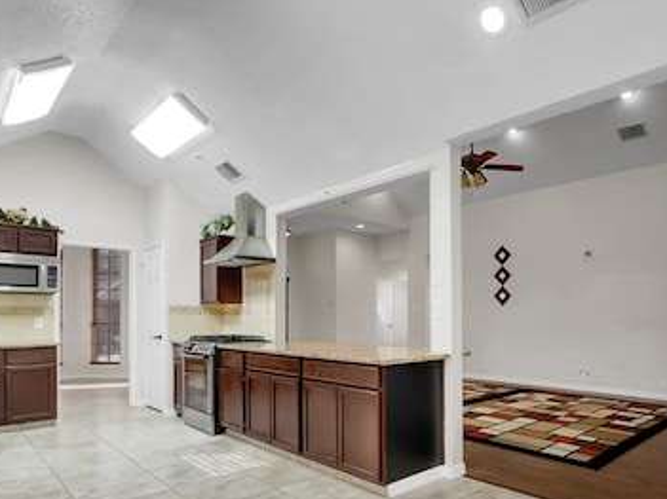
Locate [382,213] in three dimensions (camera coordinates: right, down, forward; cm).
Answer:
(96, -60, 881)

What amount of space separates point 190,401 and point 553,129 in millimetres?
5412

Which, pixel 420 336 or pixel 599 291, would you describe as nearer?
pixel 599 291

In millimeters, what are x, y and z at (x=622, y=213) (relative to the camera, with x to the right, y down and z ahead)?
(4008, -498, 6253)

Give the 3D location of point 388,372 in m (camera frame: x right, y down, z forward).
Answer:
(0.39, 0.84, 3.18)

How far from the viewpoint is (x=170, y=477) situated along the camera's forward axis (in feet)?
12.3

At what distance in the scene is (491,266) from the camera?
794 centimetres

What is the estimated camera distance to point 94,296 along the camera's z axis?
10.4m

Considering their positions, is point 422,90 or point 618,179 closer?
point 422,90

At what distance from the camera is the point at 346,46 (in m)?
3.52

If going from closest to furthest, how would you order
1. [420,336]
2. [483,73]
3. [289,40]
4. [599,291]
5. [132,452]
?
[483,73], [289,40], [132,452], [599,291], [420,336]

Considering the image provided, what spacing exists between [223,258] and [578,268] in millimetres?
4902

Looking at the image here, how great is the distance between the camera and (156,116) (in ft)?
18.8

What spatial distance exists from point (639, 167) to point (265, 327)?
17.4ft

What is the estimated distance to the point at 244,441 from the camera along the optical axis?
4.71 m

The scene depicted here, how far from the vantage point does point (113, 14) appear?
3.96 meters

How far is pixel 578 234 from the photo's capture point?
6744 mm

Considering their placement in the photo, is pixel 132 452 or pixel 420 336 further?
pixel 420 336

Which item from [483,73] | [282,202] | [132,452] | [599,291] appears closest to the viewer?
[483,73]

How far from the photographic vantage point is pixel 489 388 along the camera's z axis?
6.94 m

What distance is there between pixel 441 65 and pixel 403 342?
300 inches

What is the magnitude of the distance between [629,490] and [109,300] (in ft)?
32.7

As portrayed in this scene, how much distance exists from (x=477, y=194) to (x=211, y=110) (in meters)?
4.61
